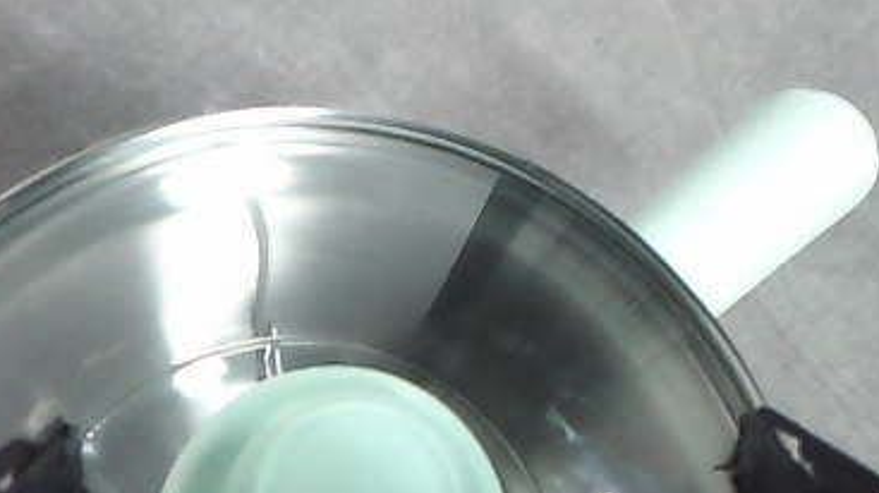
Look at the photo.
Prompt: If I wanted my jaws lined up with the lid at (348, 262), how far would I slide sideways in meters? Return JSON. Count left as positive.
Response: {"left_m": 0.013}

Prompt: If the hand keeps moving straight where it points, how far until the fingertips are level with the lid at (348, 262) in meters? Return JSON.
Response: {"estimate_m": 0.088}

